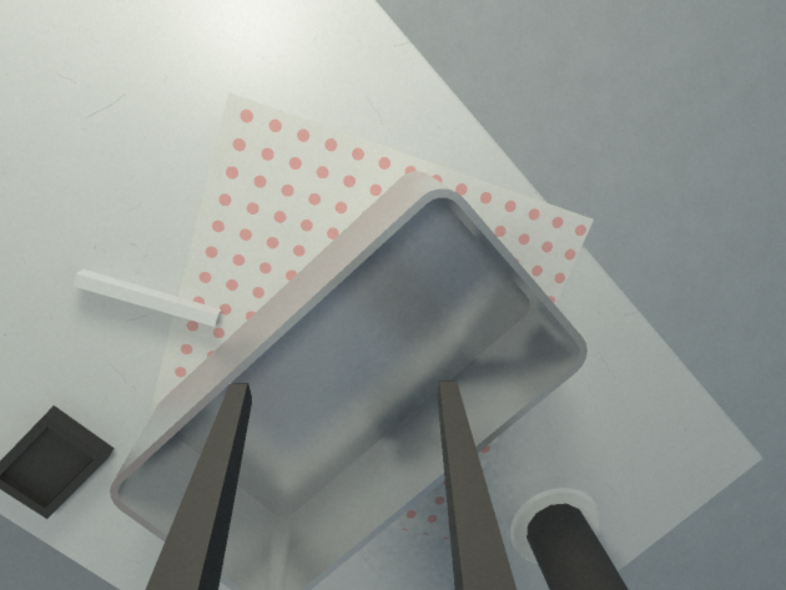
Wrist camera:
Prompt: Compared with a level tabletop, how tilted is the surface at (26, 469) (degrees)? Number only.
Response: 0

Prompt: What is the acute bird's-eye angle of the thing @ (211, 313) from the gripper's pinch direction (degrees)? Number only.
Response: 20

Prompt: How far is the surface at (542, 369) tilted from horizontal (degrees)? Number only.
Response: 90

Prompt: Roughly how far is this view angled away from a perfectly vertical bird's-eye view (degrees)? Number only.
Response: 19

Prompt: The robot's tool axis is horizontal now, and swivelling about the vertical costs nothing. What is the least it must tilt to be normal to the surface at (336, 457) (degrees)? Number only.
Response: 90

